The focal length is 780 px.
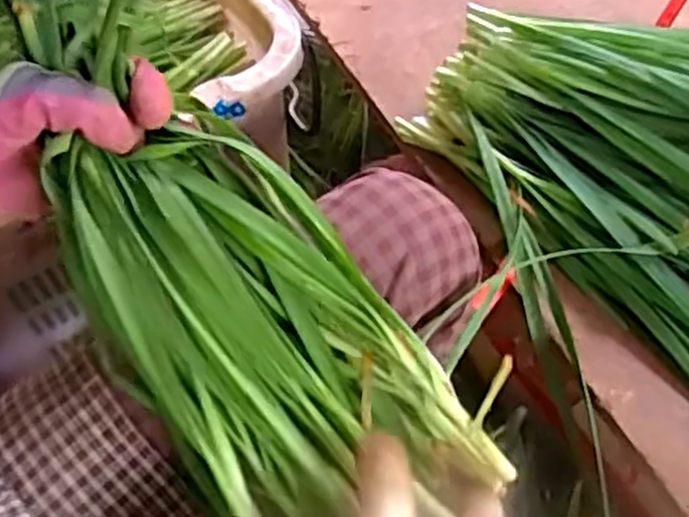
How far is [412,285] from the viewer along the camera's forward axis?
1.402ft

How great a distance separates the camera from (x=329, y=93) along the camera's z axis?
38.84 inches

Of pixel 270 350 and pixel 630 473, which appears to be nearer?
pixel 270 350

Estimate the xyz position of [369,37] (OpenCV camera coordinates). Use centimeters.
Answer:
(2.2, -18.8, 65.0)

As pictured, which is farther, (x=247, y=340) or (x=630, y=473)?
(x=630, y=473)

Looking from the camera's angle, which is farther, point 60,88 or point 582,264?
point 582,264

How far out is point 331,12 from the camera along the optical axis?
680mm

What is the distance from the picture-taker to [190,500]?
40.8cm

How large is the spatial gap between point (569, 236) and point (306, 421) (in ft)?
0.705

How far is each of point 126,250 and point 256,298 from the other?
66mm

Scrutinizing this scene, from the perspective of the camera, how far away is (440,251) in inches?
17.18

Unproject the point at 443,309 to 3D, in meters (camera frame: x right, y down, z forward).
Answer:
(0.057, 0.028, 0.440)

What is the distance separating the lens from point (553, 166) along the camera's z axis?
0.490 meters

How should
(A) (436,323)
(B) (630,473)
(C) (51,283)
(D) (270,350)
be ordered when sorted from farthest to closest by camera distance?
(C) (51,283)
(B) (630,473)
(A) (436,323)
(D) (270,350)

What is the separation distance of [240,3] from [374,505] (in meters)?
0.541

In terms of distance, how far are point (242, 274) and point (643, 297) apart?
24.2 cm

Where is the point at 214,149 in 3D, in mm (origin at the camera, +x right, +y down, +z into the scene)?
(-63, -55, 391)

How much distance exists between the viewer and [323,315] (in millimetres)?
383

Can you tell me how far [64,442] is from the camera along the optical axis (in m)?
0.402

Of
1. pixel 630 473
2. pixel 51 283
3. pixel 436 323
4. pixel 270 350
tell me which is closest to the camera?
pixel 270 350

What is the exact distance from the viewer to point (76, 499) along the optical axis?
1.299 ft

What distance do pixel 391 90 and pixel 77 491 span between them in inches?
14.33

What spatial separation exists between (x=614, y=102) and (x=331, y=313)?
0.249 metres
